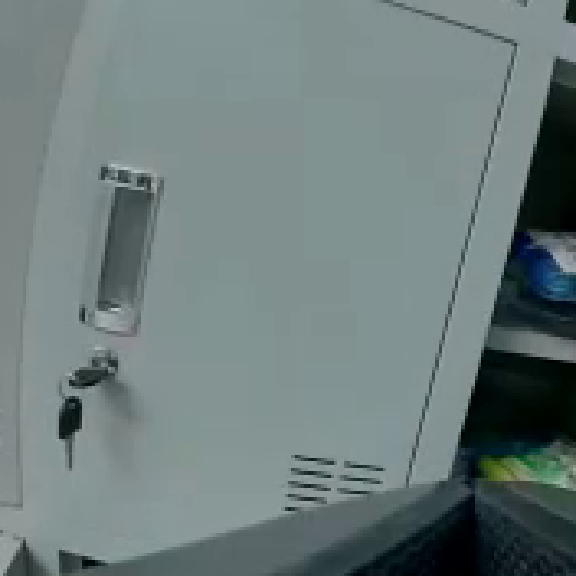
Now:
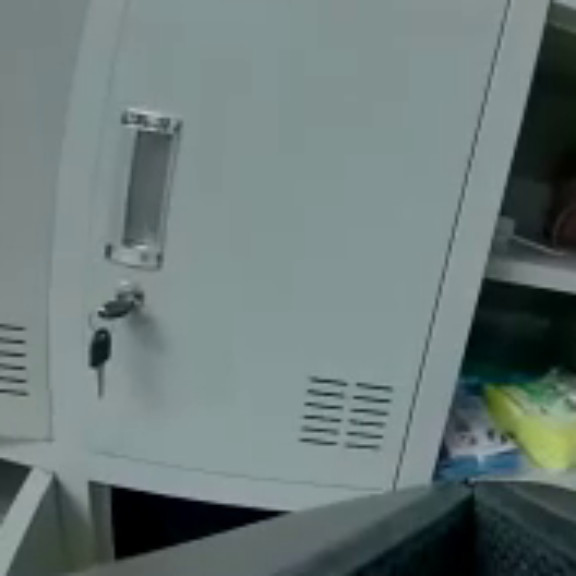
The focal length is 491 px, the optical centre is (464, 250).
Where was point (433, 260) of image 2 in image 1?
[430, 327]
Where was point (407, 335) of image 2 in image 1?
[400, 412]
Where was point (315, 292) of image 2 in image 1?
[302, 365]
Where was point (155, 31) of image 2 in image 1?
[140, 81]
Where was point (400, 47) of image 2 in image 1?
[398, 105]
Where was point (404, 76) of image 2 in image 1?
[401, 136]
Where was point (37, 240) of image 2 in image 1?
[10, 296]
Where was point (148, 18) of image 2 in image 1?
[133, 67]
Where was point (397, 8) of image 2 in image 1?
[395, 63]
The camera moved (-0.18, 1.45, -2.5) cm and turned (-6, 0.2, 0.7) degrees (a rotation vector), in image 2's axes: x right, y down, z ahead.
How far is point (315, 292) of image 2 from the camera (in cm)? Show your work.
Match in image 1: (302, 365)
Lens distortion: too large to triangulate
Depth ≈ 35.5 cm
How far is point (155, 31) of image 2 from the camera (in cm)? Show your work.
Match in image 1: (140, 81)
Lens distortion: too large to triangulate
Depth ≈ 28.9 cm
